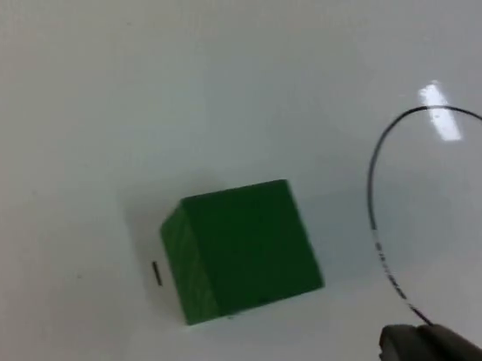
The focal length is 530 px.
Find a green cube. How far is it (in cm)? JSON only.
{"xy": [239, 250], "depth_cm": 21.4}
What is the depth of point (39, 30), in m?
0.279
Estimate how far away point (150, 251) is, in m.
0.258
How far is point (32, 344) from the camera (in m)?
0.229
